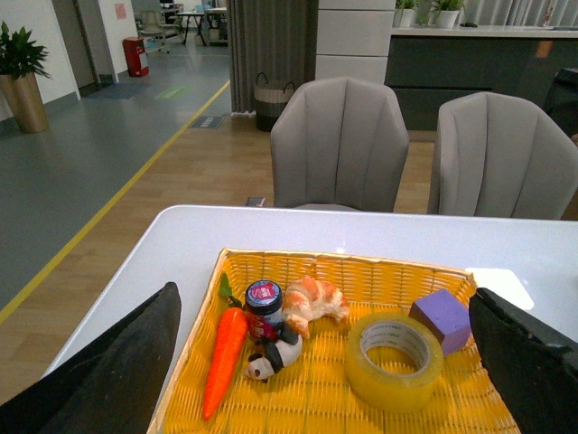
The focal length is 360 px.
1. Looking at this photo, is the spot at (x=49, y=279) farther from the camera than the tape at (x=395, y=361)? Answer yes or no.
Yes
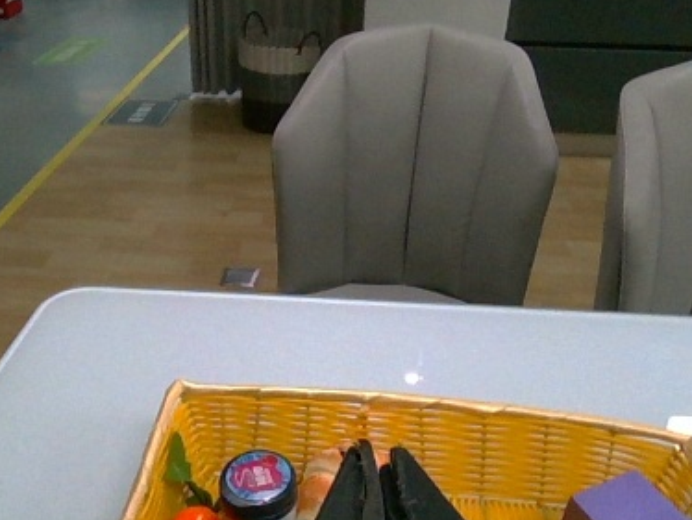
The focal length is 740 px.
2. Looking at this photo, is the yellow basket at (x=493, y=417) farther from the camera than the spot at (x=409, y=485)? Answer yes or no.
Yes
